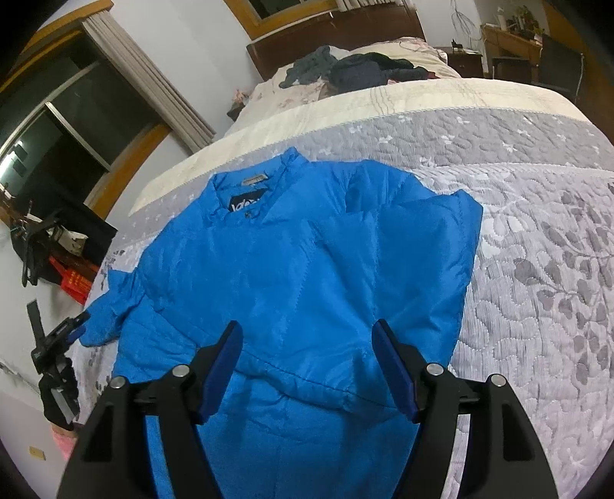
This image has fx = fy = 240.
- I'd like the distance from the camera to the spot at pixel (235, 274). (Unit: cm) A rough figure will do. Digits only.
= 23
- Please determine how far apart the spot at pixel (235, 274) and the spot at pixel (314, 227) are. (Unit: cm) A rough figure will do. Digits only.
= 9
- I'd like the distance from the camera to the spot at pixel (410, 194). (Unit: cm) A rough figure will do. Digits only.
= 18
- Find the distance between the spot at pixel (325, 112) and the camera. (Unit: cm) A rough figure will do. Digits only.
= 40
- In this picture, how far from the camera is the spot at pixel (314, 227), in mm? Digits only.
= 218
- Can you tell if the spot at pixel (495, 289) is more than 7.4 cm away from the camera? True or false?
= true
